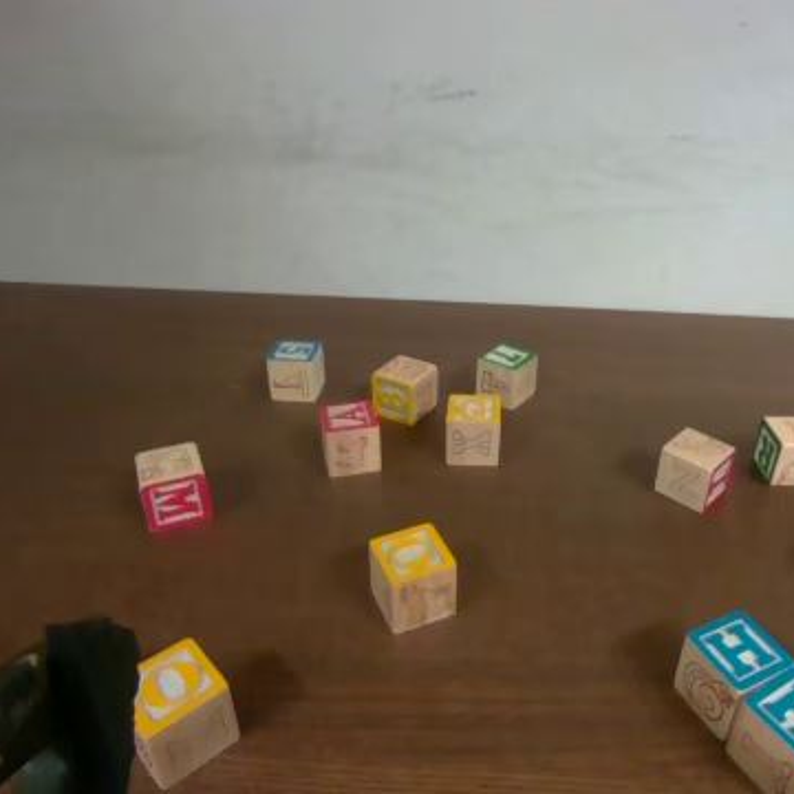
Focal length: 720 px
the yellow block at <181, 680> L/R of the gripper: left
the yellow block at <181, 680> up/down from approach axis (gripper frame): down 127 millimeters
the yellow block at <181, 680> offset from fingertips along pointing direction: 111 millimeters
